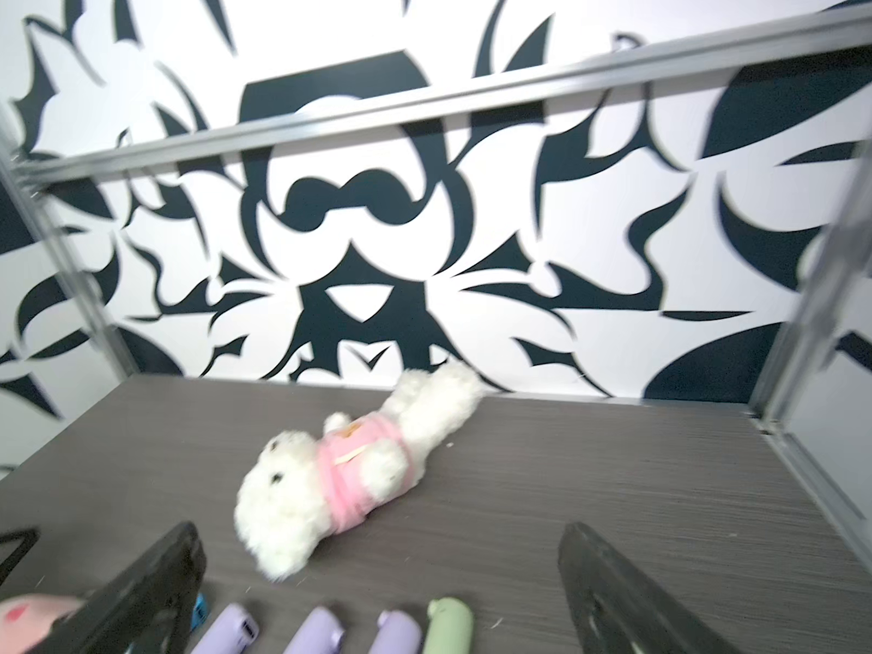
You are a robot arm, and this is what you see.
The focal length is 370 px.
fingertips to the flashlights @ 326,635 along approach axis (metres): 0.11
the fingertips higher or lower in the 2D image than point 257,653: higher
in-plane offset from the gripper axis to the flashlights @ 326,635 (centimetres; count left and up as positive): 6, -28
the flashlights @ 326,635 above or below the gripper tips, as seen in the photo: below
